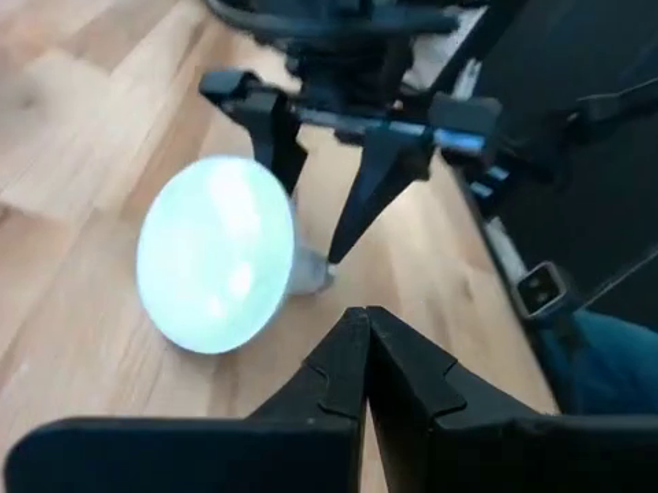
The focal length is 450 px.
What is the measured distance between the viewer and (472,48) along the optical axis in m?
0.654

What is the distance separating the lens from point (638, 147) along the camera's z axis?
5.181 feet

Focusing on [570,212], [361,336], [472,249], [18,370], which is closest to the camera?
[361,336]

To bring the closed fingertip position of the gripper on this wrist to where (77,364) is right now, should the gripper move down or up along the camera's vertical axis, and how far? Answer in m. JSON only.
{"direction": "down", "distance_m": 0.033}

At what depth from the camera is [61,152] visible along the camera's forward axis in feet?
0.922

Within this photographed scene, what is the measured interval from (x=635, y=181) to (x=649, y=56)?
744 mm

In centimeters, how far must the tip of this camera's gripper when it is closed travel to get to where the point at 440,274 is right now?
30.6

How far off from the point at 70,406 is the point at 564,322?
0.380 metres

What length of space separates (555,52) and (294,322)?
100.02 inches

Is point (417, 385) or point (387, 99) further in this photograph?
point (387, 99)

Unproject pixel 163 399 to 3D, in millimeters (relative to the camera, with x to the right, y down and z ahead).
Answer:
(-77, 71, 205)

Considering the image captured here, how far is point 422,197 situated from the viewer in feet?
1.623

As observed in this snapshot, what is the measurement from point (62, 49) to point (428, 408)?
1.368ft

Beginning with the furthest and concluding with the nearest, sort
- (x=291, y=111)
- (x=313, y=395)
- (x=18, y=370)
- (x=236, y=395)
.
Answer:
(x=291, y=111) > (x=236, y=395) > (x=18, y=370) > (x=313, y=395)

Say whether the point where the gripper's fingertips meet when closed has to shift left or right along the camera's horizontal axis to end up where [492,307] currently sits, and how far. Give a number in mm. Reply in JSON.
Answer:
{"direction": "right", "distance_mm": 140}

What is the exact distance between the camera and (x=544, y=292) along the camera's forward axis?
400 mm

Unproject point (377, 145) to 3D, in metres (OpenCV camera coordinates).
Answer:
(0.025, -0.052, 0.230)

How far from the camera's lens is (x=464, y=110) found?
21.4 centimetres

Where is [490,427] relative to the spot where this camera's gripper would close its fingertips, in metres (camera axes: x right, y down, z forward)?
(0.006, -0.002, -0.065)

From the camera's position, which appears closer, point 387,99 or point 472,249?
point 387,99

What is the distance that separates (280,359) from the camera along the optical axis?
9.97 inches

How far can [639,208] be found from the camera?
1.575 metres

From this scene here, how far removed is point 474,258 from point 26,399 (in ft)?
1.285

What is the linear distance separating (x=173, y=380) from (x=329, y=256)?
107 mm

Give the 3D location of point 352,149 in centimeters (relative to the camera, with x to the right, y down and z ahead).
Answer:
(2.7, -10.7, 49.2)

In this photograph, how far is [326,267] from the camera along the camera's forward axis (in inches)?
10.83

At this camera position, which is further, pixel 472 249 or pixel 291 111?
pixel 472 249
